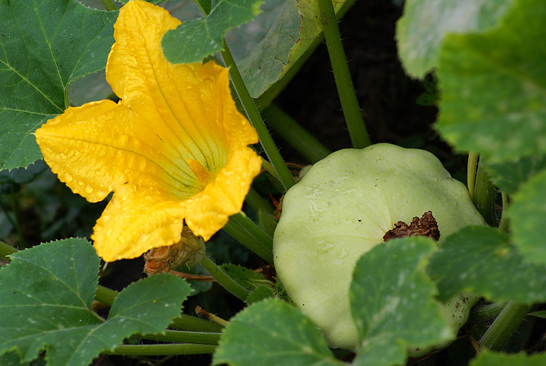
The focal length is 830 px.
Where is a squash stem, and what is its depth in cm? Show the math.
Position in the image: (256, 120)
Endpoints: (222, 41), (289, 187)
Apparent span = sqrt((289 - 222)^2 + (187 - 41)^2) = 161 px
True span: about 10.8 cm
Distance = focal length * true span / apparent span = 830 * 10.8 / 161 = 55.7 cm
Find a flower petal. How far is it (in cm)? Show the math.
Position in the image: (110, 152)
Endpoints: (36, 130), (196, 179)
Apparent span = sqrt((196 - 36)^2 + (179 - 130)^2) = 167 px
True span: about 10.6 cm
Distance = focal length * true span / apparent span = 830 * 10.6 / 167 = 52.7 cm
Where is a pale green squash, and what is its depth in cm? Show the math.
Position in the image: (359, 225)
Endpoints: (285, 289), (439, 162)
Apparent span = sqrt((439 - 285)^2 + (289 - 162)^2) = 200 px
True span: about 12.5 cm
Distance = focal length * true span / apparent span = 830 * 12.5 / 200 = 51.9 cm
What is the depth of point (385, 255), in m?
0.421
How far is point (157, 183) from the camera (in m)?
0.556
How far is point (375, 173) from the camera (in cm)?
53.9
